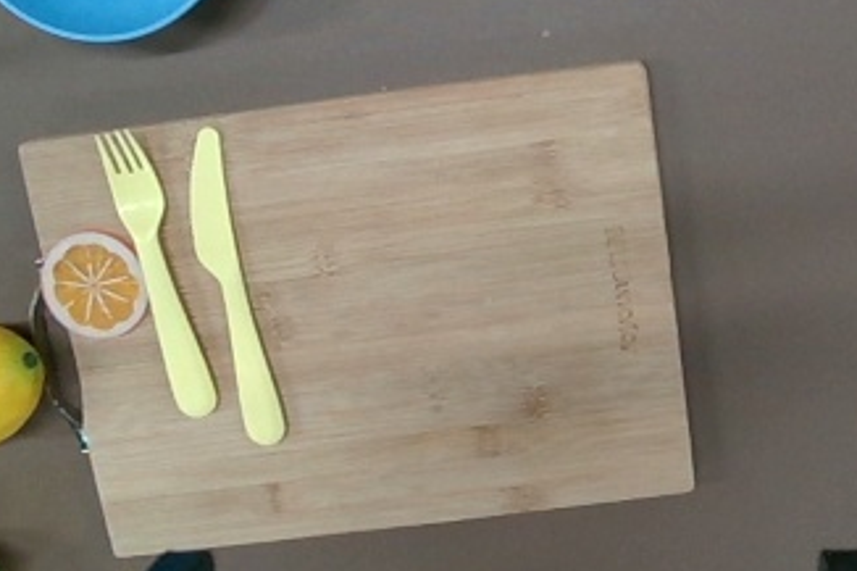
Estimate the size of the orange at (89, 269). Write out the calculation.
True size: about 5.8 cm
Opposite edges: (82, 231), (103, 337)
Apparent size = sqrt((103 - 82)^2 + (337 - 231)^2) = 108 px
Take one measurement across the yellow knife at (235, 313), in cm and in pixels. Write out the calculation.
True size: about 16.8 cm
Opposite edges: (195, 140), (266, 443)
Apparent size = sqrt((266 - 195)^2 + (443 - 140)^2) = 311 px
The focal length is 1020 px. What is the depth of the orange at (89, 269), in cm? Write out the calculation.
Distance from the camera = focal length * true size / apparent size = 1020 * 5.8 / 108 = 54.8 cm
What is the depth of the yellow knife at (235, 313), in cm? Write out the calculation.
Distance from the camera = focal length * true size / apparent size = 1020 * 16.8 / 311 = 55.1 cm
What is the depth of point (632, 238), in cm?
53.6
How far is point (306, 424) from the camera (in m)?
0.555
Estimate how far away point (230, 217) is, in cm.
53.4
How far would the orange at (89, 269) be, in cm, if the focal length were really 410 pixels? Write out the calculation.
Distance from the camera = focal length * true size / apparent size = 410 * 5.8 / 108 = 22.0 cm
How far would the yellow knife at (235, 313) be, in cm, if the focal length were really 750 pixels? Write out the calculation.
Distance from the camera = focal length * true size / apparent size = 750 * 16.8 / 311 = 40.5 cm
